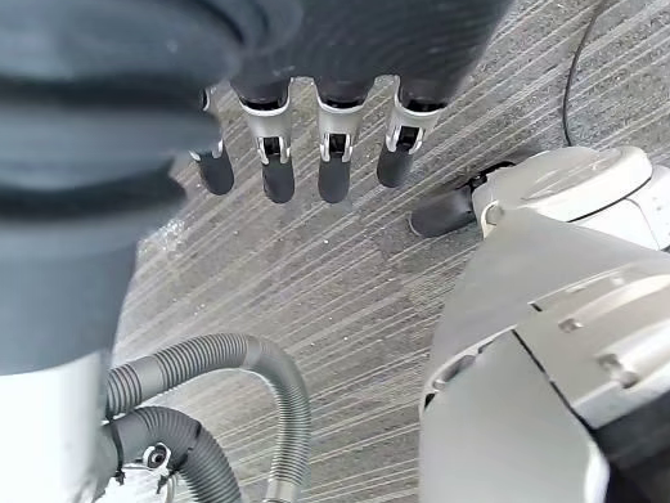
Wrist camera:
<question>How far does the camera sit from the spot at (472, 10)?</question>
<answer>It's roughly 0.079 m from the lens.</answer>
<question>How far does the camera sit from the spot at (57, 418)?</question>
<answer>It's roughly 0.112 m from the lens.</answer>
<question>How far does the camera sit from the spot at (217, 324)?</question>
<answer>It's roughly 0.818 m from the lens.</answer>
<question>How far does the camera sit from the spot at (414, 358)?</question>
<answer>It's roughly 0.698 m from the lens.</answer>
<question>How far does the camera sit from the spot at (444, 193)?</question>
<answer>It's roughly 0.621 m from the lens.</answer>
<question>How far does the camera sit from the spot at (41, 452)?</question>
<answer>It's roughly 0.115 m from the lens.</answer>
